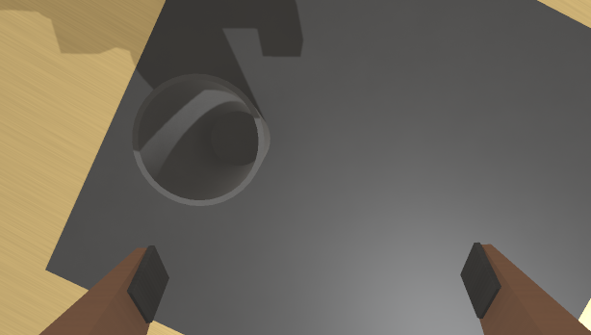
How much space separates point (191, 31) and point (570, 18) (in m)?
0.29

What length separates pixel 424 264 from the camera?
0.26 m

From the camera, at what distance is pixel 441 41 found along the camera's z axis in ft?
0.80

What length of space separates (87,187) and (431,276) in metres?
0.28

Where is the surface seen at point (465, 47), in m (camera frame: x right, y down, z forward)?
(0.130, -0.092, 0.244)

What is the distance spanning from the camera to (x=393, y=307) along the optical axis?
0.882 feet

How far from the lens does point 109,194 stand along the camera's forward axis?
278mm

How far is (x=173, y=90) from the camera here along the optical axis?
182 millimetres

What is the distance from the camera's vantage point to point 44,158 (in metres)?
0.28

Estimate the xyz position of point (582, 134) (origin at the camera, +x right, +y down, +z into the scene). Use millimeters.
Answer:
(224, -26, 243)

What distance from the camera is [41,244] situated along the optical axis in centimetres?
28.7

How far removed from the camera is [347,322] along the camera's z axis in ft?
0.90

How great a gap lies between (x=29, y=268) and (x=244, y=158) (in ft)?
0.65

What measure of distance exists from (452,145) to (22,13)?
0.34m
